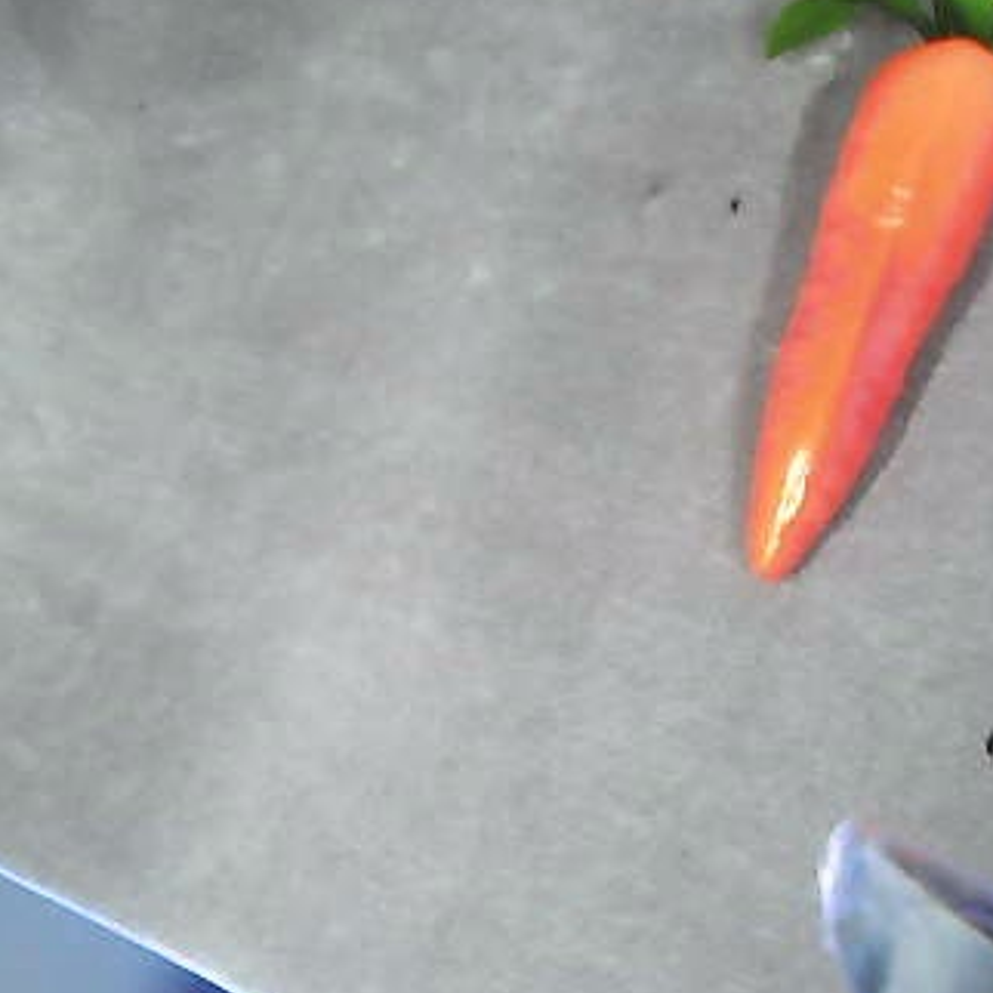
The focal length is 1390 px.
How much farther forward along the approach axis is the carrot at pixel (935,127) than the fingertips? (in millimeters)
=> Looks like 241 millimeters.
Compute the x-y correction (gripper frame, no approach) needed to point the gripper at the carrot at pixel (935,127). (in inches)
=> It's 5.5 inches to the right and 2.2 inches up in the gripper's frame.
